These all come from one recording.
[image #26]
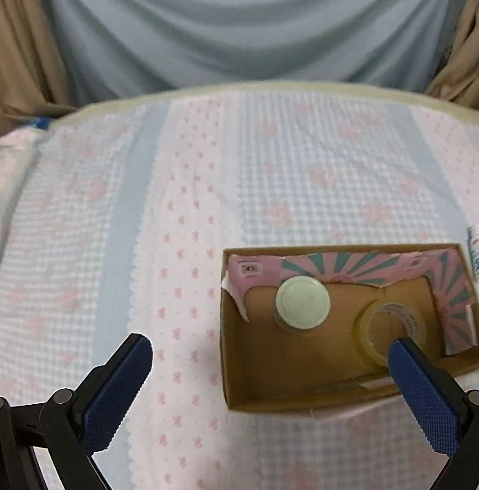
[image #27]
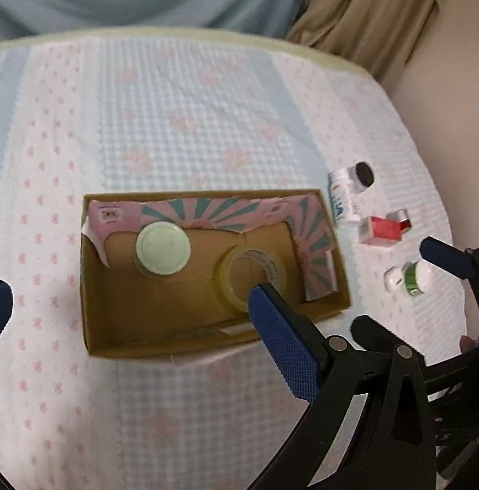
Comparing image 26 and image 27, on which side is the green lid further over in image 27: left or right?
Left
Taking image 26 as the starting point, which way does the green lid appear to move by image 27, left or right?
Left
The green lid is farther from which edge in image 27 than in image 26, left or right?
Right
